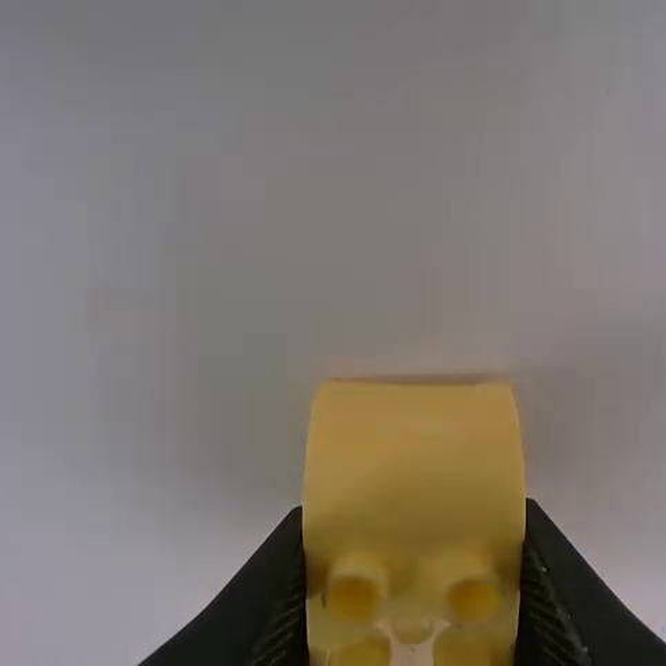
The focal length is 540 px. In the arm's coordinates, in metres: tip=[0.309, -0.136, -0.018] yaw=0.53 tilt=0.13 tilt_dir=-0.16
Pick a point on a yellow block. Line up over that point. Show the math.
Yellow block: pixel (414, 472)
Spot straight below the gripper: (412, 534)
Offset right in the picture ≈ -0.001 m
Offset up in the picture ≈ 0.025 m
Picture right, in the arm's axes = (cos(yaw), sin(yaw)) = (cos(0.53), sin(0.53)) = (0.863, 0.506)
Picture up, in the arm's axes = (-sin(yaw), cos(yaw)) = (-0.506, 0.863)
Move = offset right × picture right + offset up × picture up = -0.001 × (0.863, 0.506) + 0.025 × (-0.506, 0.863) = (-0.014, 0.021) m
New position = tip + move = (0.309, -0.136) + (-0.014, 0.021) = (0.295, -0.115) m
Length of the move = √((-0.014)² + 0.021²) = 0.025 m
Lined up before moving (within 0.02 m)? 0.025 ≥ 0.02, so no
